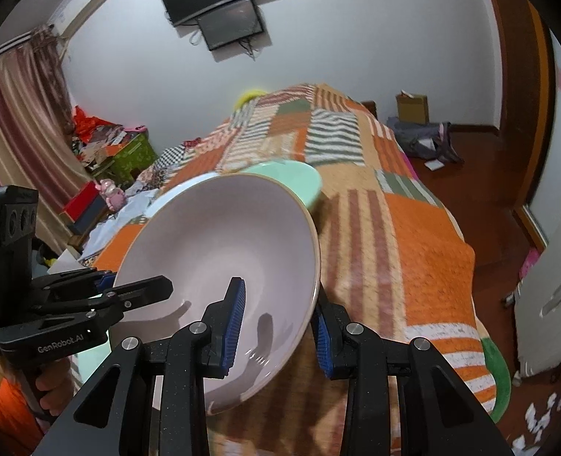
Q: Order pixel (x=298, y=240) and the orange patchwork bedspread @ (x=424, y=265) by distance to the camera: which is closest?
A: It looks like pixel (x=298, y=240) is nearer.
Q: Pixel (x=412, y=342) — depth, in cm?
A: Approximately 6.5 centimetres.
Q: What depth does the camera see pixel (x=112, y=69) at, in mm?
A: About 1166 millimetres from the camera.
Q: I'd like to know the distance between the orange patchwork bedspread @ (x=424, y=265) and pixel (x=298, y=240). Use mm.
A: ~125 millimetres
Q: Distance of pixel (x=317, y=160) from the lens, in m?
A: It's 0.417 metres away.
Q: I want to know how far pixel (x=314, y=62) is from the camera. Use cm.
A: Approximately 123.1 centimetres.
